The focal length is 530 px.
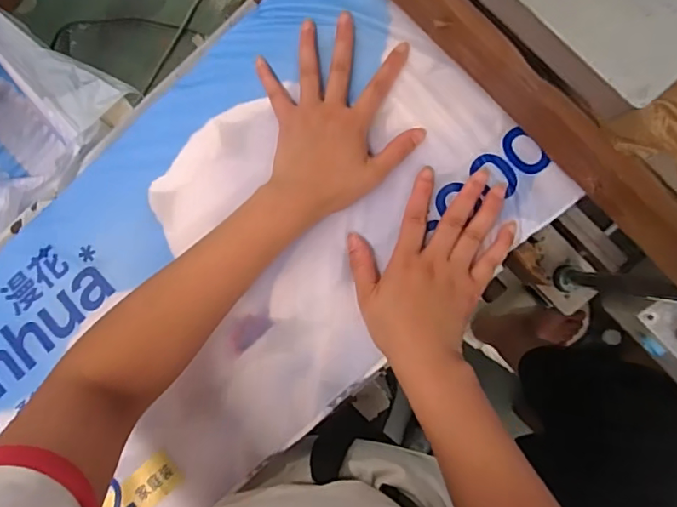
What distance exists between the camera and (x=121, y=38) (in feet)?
4.82

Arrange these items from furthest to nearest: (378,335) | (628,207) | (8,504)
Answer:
(378,335)
(628,207)
(8,504)

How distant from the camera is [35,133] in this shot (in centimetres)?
72.5

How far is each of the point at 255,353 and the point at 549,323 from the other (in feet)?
2.82

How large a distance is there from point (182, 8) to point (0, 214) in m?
1.01

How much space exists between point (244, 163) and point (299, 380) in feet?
0.65

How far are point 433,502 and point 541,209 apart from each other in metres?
0.26

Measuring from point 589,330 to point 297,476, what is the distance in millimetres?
940

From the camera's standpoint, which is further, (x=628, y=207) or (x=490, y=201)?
(x=490, y=201)

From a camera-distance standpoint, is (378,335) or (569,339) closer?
(378,335)

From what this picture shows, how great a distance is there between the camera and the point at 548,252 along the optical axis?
2.290 ft

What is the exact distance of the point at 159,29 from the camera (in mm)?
1479

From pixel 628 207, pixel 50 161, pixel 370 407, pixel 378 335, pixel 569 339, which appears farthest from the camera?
pixel 569 339

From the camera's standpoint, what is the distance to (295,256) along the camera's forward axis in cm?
47.2

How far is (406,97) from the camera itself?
0.46 metres

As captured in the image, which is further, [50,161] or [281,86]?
[50,161]

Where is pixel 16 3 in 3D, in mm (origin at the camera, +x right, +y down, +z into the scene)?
(-506, -394, 752)

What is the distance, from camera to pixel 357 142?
17.47 inches

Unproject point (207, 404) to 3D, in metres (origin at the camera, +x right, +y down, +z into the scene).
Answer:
(-0.117, 0.133, 0.463)

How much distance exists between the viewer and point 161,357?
1.305 feet

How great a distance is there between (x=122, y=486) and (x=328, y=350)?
22.6cm

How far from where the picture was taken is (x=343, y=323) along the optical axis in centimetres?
47.6

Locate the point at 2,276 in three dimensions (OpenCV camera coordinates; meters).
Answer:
(-0.318, 0.023, 0.462)
